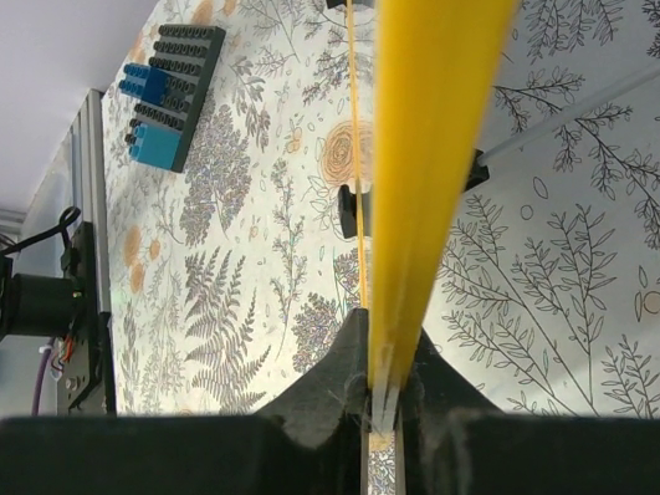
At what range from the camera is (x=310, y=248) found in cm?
32.3

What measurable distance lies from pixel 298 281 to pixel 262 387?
7.0 cm

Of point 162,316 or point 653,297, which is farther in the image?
point 162,316

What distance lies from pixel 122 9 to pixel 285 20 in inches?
14.17

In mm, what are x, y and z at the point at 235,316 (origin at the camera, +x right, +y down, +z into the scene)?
(-63, 47, 374)

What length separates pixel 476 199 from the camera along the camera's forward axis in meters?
0.236

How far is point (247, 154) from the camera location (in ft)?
1.309

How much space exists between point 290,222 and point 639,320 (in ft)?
0.711

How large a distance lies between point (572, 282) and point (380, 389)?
13.1 cm

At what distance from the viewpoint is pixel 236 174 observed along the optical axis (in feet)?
1.328

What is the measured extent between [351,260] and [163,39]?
367 mm

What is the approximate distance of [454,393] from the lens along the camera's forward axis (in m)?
0.084

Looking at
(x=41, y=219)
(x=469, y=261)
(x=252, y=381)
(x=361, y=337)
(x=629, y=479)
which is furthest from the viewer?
(x=41, y=219)

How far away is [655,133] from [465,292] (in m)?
0.098

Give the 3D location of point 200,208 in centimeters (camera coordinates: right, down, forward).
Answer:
(-10.1, -3.1, 44.0)

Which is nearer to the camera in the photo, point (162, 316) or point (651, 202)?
point (651, 202)

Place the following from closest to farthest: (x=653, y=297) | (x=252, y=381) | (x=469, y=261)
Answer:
(x=653, y=297) < (x=469, y=261) < (x=252, y=381)

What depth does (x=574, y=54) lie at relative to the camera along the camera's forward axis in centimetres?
21.1

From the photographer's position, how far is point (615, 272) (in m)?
0.184

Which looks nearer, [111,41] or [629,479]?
[629,479]

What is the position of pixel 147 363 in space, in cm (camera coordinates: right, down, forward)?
(-15.2, 9.8, 46.8)

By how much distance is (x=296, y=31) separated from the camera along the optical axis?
376mm

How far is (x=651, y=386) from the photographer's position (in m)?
0.168
